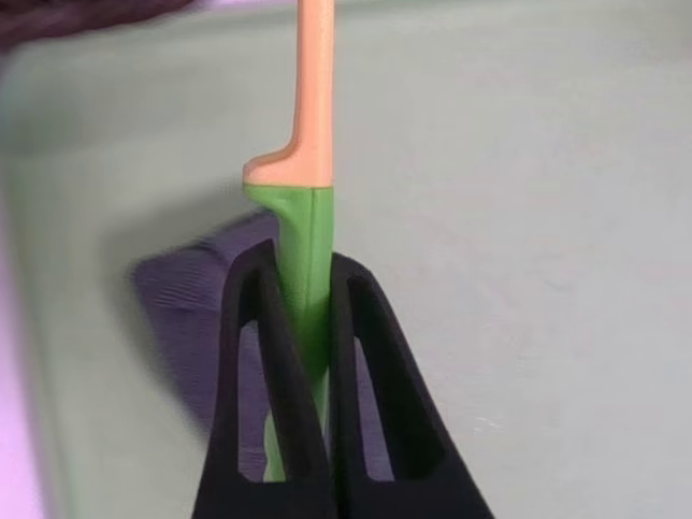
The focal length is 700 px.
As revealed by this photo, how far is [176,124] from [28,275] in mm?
81

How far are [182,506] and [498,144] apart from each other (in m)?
0.192

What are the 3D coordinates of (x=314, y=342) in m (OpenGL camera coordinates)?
(-0.006, -0.014, -0.116)

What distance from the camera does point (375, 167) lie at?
283 millimetres

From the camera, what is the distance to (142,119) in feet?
0.860

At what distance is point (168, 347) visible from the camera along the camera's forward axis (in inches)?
8.72

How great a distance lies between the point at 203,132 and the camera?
10.52 inches

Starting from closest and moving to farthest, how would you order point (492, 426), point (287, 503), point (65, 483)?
point (287, 503) < point (65, 483) < point (492, 426)

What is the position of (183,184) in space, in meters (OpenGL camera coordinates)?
(-0.063, 0.029, -0.264)

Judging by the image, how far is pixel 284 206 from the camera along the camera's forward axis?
0.115 m

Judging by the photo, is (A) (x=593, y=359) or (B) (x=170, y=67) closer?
(B) (x=170, y=67)

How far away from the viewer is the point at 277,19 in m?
0.275

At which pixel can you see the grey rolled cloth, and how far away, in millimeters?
(187,300), 214 millimeters

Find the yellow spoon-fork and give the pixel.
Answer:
(313, 62)

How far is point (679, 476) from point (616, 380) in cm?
5.0

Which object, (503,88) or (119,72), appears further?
(503,88)

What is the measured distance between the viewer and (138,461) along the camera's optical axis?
0.837 ft

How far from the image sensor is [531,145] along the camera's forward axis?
0.299 m

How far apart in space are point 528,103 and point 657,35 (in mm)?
65
